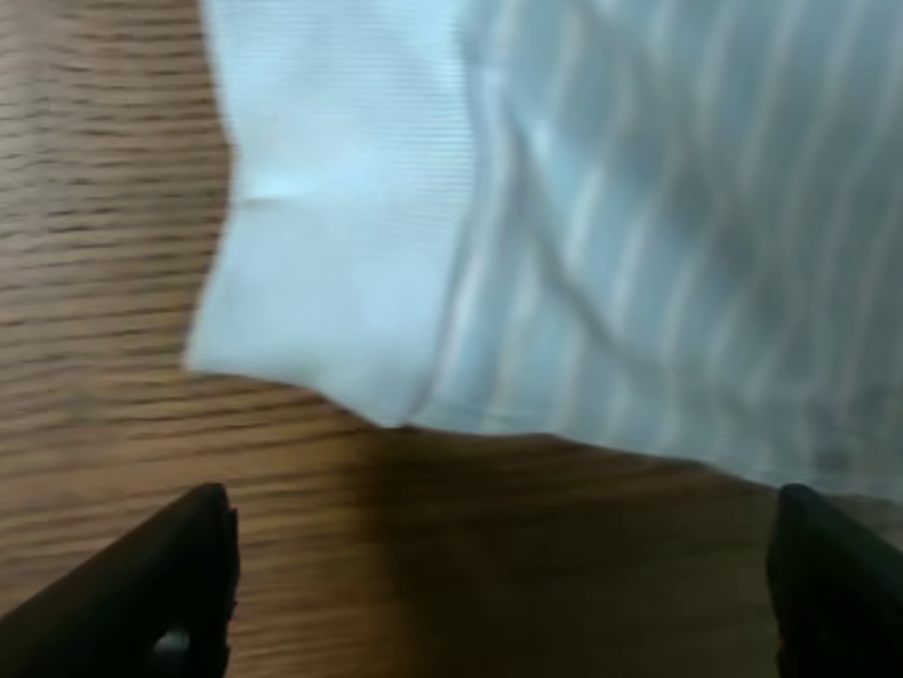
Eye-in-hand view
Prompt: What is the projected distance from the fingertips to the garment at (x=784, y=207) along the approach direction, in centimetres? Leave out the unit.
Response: 5.2

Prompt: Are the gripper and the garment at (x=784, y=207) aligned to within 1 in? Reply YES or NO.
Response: NO

